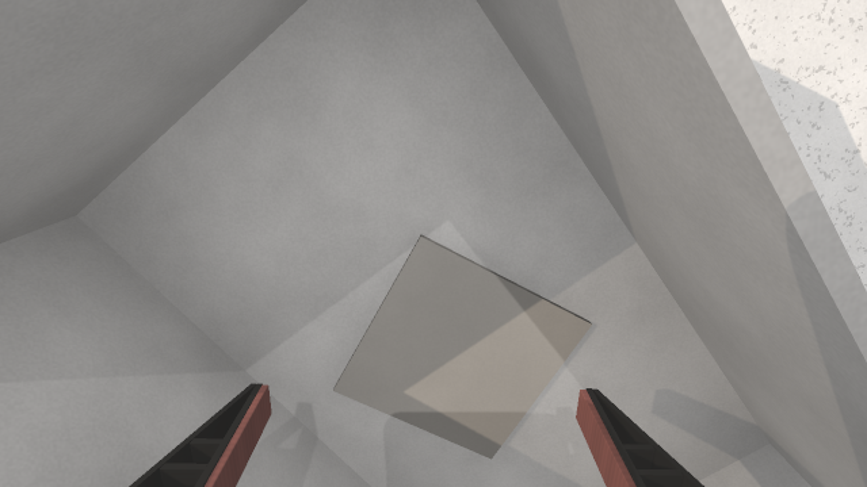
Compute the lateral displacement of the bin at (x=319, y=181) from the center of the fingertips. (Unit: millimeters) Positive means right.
-31
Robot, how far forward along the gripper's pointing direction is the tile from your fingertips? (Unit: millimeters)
26
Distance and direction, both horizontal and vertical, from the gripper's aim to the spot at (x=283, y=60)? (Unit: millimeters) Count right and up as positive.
(-37, 87)
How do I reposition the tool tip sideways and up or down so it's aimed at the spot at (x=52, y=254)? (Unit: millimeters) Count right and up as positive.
(-98, 38)
